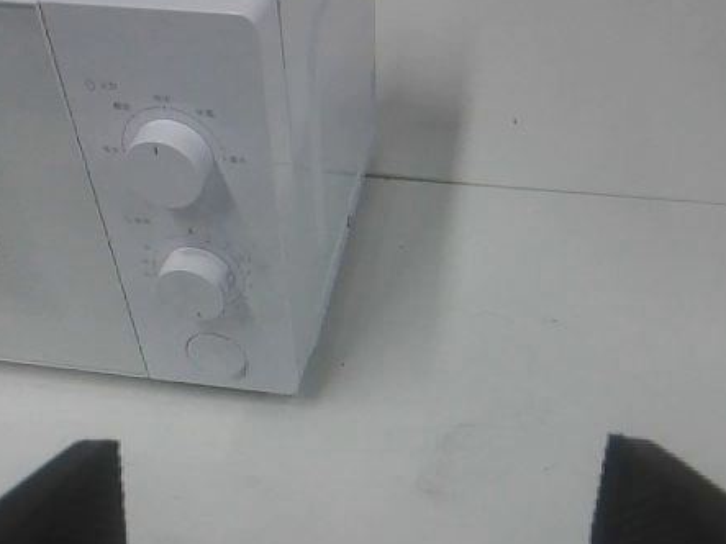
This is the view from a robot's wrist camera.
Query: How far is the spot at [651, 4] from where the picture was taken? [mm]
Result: Approx. 896 mm
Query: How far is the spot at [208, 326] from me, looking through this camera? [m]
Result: Approx. 0.454 m
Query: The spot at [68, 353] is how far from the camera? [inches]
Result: Approx. 19.5 in
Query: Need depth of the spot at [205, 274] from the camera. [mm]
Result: Approx. 406 mm
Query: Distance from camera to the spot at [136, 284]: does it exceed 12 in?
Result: Yes
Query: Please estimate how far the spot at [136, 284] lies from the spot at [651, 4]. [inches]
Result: Approx. 27.3 in
